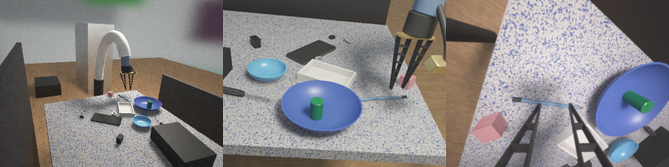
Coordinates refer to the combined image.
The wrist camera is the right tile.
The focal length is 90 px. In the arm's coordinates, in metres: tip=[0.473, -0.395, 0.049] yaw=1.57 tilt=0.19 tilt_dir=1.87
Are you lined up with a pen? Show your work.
Pen: pixel (543, 102)
Where the gripper would land: (549, 85)
Offset right in the picture ≈ -0.012 m
Offset up in the picture ≈ -0.030 m
Picture right, in the arm's axes = (cos(yaw), sin(yaw)) = (cos(1.57), sin(1.57)) = (0.001, 1.000)
Picture up, in the arm's axes = (-sin(yaw), cos(yaw)) = (-1.000, 0.001)
Move = offset right · picture right + offset up · picture up = -0.012 · (0.001, 1.000) + (-0.030) · (-1.000, 0.001) = (0.030, -0.012) m
New position = tip + move = (0.473, -0.395) + (0.030, -0.012) = (0.503, -0.407) m
Length of the move = √(0.030² + (-0.012)²) = 0.032 m
Lined up (within 0.02 m)? 0.032 ≥ 0.02, so no
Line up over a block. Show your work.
Block: pixel (490, 128)
Where the gripper would land: (549, 85)
Offset right in the picture ≈ -0.095 m
Offset up in the picture ≈ -0.050 m
Picture right, in the arm's axes = (cos(yaw), sin(yaw)) = (cos(1.57), sin(1.57)) = (0.001, 1.000)
Picture up, in the arm's axes = (-sin(yaw), cos(yaw)) = (-1.000, 0.001)
Move = offset right · picture right + offset up · picture up = -0.095 · (0.001, 1.000) + (-0.050) · (-1.000, 0.001) = (0.050, -0.095) m
New position = tip + move = (0.473, -0.395) + (0.050, -0.095) = (0.523, -0.490) m
Length of the move = √(0.050² + (-0.095)²) = 0.107 m
Lined up before moving (within 0.02 m)? 0.107 ≥ 0.02, so no
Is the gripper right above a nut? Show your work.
Nut: pixel (571, 160)
Where the gripper would land: (549, 85)
Offset right in the picture ≈ 0.058 m
Offset up in the picture ≈ -0.238 m
Picture right, in the arm's axes = (cos(yaw), sin(yaw)) = (cos(1.57), sin(1.57)) = (0.001, 1.000)
Picture up, in the arm's axes = (-sin(yaw), cos(yaw)) = (-1.000, 0.001)
Move = offset right · picture right + offset up · picture up = 0.058 · (0.001, 1.000) + (-0.238) · (-1.000, 0.001) = (0.238, 0.058) m
New position = tip + move = (0.473, -0.395) + (0.238, 0.058) = (0.711, -0.337) m
Length of the move = √(0.238² + 0.058²) = 0.245 m
Lined up (within 0.02 m)? 0.245 ≥ 0.02, so no
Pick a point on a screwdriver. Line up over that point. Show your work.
Screwdriver: pixel (649, 130)
Where the gripper would land: (549, 85)
Offset right in the picture ≈ 0.302 m
Offset up in the picture ≈ -0.166 m
Picture right, in the arm's axes = (cos(yaw), sin(yaw)) = (cos(1.57), sin(1.57)) = (0.001, 1.000)
Picture up, in the arm's axes = (-sin(yaw), cos(yaw)) = (-1.000, 0.001)
Move = offset right · picture right + offset up · picture up = 0.302 · (0.001, 1.000) + (-0.166) · (-1.000, 0.001) = (0.166, 0.302) m
New position = tip + move = (0.473, -0.395) + (0.166, 0.302) = (0.639, -0.093) m
Length of the move = √(0.166² + 0.302²) = 0.345 m
Lined up before moving (within 0.02 m)? 0.345 ≥ 0.02, so no
